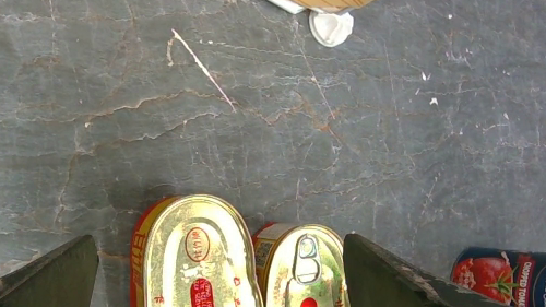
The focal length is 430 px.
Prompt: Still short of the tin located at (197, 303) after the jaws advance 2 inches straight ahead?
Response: No.

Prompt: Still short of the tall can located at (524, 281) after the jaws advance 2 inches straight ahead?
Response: Yes.

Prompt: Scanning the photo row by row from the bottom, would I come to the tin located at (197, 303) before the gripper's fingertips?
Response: Yes.

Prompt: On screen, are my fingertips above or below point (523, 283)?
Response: Above.

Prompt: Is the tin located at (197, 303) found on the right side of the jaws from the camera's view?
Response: No.

